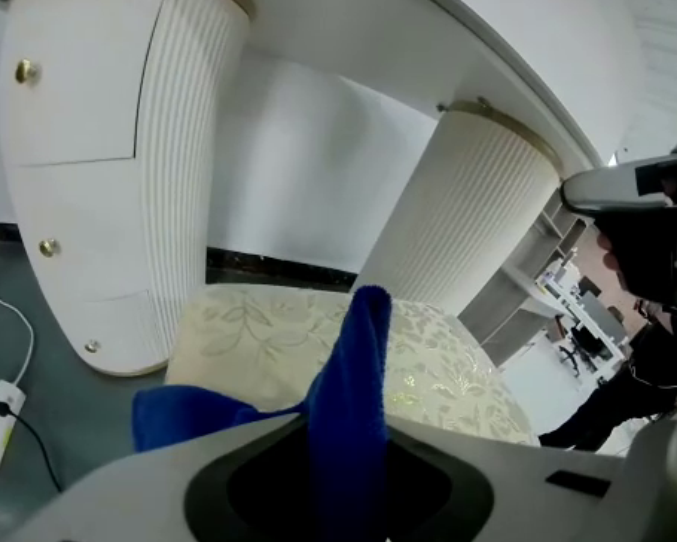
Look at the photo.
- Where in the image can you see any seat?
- (467, 367)
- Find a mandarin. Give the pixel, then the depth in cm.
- mandarin not found
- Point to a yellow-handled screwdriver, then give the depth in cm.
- not in the image
